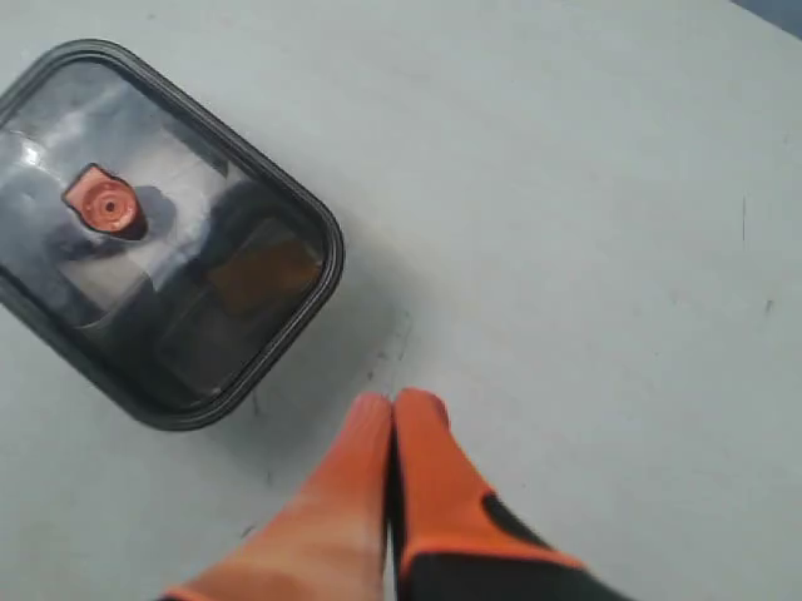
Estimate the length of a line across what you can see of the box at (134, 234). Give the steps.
Actual span: about 14.8 cm
Endpoints: (46, 343), (224, 124)
Apparent span = sqrt((224 - 46)^2 + (343 - 124)^2) = 282 px
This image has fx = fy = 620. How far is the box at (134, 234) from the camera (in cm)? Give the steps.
Distance = focal length * actual span / apparent span = 620 * 14.8 / 282 = 32.5 cm
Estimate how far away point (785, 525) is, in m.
0.37
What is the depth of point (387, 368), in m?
0.39
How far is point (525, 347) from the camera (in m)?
0.39
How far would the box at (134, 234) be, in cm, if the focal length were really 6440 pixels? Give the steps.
Distance = focal length * actual span / apparent span = 6440 * 14.8 / 282 = 338.0 cm
